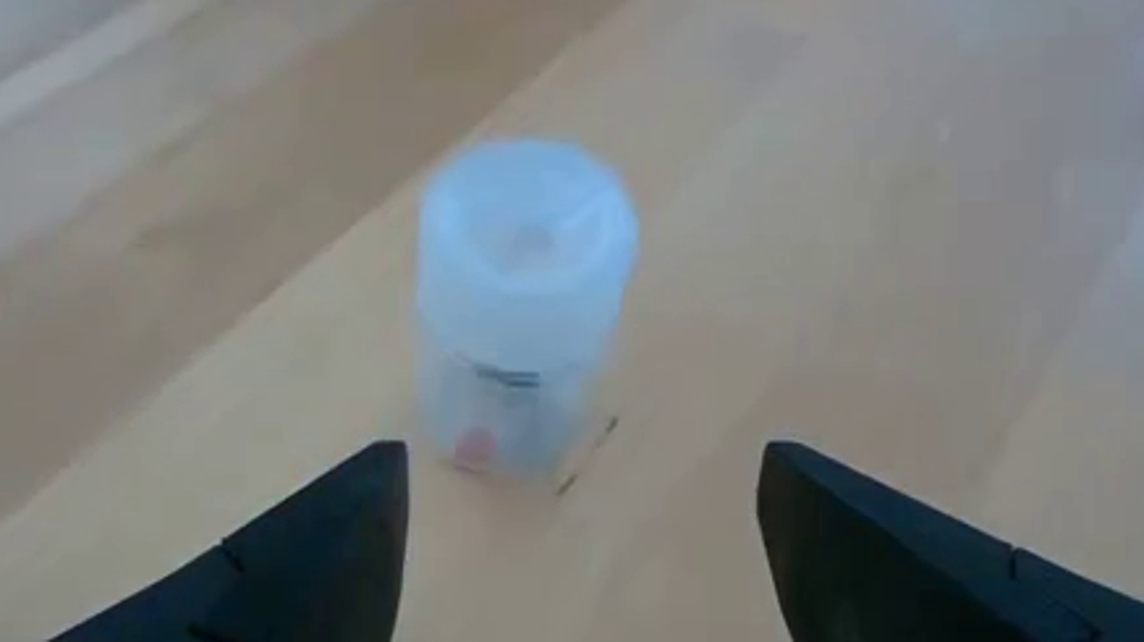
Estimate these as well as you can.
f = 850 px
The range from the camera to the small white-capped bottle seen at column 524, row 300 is 5 in.
